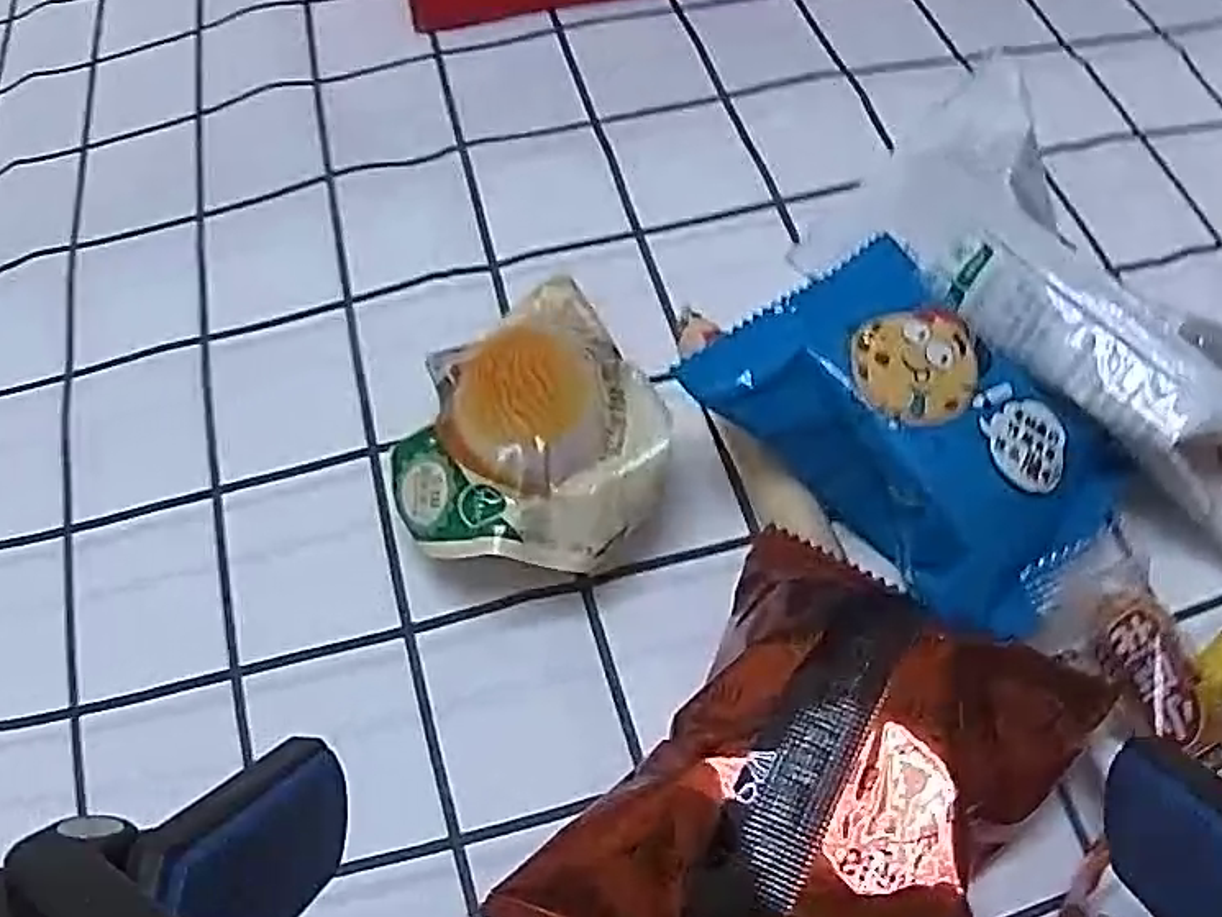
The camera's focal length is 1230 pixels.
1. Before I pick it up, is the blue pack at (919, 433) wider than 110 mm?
no
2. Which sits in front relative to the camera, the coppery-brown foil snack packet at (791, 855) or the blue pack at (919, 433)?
the coppery-brown foil snack packet
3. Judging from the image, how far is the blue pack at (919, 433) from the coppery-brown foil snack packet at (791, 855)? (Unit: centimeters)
8.8 cm
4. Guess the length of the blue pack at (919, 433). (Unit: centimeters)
7.7 cm
